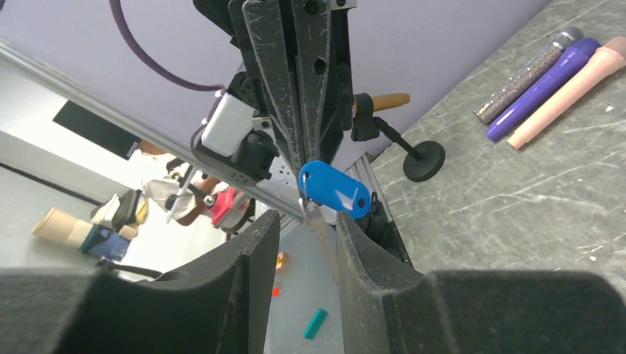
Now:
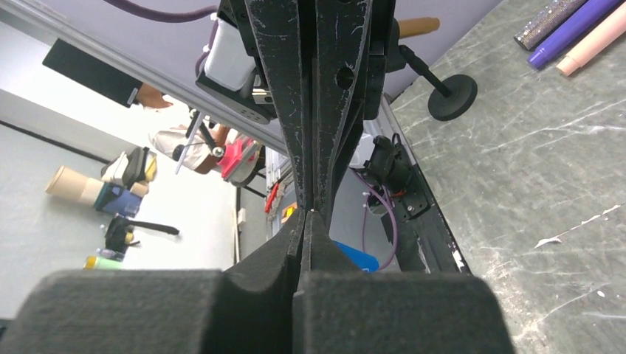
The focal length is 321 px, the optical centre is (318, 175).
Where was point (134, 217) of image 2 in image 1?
[120, 261]
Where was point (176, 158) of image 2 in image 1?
[168, 207]
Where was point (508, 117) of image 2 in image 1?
[470, 182]
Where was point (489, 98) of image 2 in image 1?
[454, 164]
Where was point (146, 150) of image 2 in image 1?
[139, 192]
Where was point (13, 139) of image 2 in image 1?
[7, 180]
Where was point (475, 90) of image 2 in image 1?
[443, 155]
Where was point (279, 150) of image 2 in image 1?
[269, 204]
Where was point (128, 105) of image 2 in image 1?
[127, 157]
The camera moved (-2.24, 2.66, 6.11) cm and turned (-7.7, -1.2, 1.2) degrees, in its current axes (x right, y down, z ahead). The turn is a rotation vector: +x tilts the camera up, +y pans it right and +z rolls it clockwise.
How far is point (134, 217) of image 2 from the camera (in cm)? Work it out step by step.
Match in image 1: (120, 261)
Lens distortion: small
With the camera's turn undone = (120, 261) rotated by (7.7, 1.2, -1.2) degrees = (136, 219)
Disparity in x = 136 - 134 = 2 px, too small to triangulate
Estimated depth: about 258.8 cm
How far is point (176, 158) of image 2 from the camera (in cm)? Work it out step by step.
Match in image 1: (168, 207)
Lens distortion: small
With the camera's turn undone = (168, 207) rotated by (7.7, 1.2, -1.2) degrees = (177, 167)
Disparity in y = 167 - 158 = 9 px, too small to triangulate
Estimated depth: about 103.0 cm
